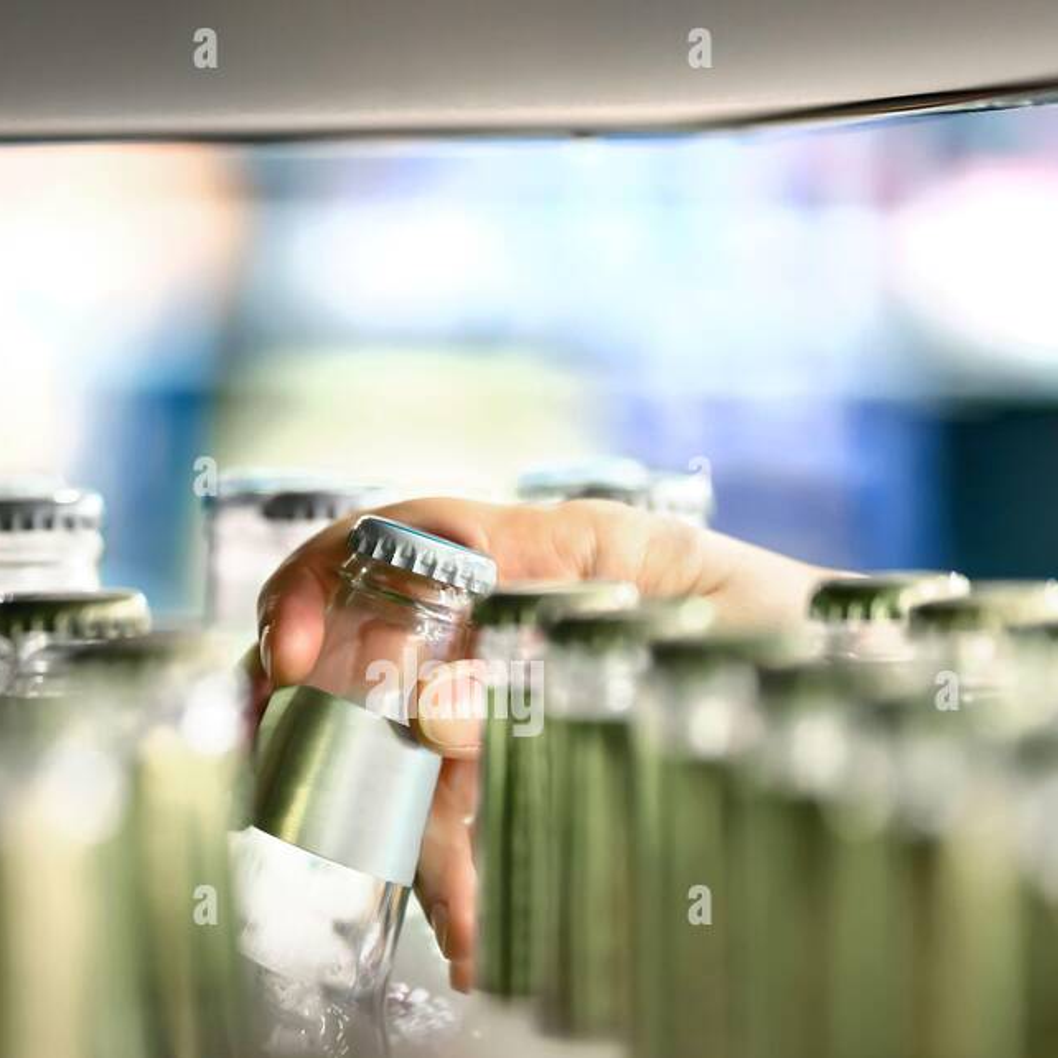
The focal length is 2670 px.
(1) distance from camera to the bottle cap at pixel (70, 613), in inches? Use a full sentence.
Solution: Seen from the camera, the bottle cap at pixel (70, 613) lies at a depth of 21.1 inches.
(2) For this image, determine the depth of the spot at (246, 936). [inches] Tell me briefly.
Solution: The scene depth at the spot at (246, 936) is 22.0 inches.
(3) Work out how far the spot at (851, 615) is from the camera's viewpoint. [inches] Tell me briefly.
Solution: The spot at (851, 615) sits 21.5 inches from the camera.
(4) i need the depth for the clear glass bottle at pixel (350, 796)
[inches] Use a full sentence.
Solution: The z-distance from the camera to the clear glass bottle at pixel (350, 796) is 21.7 inches.
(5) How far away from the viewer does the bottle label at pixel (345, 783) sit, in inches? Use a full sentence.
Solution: Relative to the camera, the bottle label at pixel (345, 783) sits at a depth of 21.7 inches.
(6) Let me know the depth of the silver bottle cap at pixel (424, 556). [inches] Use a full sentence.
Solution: The estimated depth of the silver bottle cap at pixel (424, 556) from the camera is 21.3 inches.
